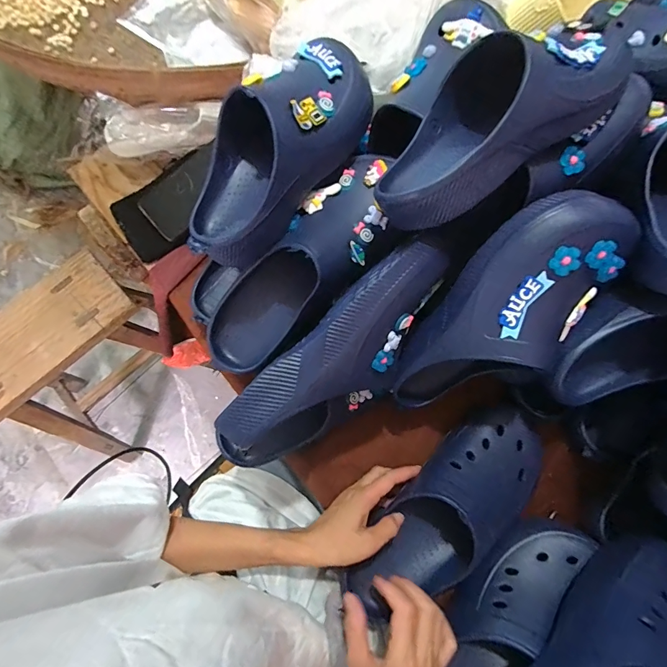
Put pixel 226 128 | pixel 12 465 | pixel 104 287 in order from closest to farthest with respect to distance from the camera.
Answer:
pixel 226 128 → pixel 104 287 → pixel 12 465

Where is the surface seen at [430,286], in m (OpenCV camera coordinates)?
(0.093, -0.045, 0.372)

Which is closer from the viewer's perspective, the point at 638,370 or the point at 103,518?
the point at 103,518

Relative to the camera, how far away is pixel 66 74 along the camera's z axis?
54.8 cm

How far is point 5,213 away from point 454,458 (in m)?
1.783

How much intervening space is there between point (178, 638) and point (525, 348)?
0.340 meters

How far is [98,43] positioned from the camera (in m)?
0.671

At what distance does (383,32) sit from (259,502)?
638 mm

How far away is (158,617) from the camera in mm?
237

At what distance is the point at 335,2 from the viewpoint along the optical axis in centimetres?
48.4

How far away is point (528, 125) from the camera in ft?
1.037

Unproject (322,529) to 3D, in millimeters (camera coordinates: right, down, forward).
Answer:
(-11, 206, 407)

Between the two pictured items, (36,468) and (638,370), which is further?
(36,468)

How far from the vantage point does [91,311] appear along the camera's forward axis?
718 millimetres

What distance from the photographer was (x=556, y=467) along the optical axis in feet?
1.643

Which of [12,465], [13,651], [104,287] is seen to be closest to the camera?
[13,651]

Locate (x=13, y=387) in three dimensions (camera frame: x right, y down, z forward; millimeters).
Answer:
(-566, 95, 687)

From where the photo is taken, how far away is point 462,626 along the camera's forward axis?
0.409 metres

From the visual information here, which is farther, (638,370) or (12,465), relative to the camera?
(12,465)

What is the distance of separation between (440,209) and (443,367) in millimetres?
193

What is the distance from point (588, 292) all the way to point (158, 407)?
1178mm

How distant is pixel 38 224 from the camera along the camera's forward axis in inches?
56.49

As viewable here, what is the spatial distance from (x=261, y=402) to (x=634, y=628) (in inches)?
14.67
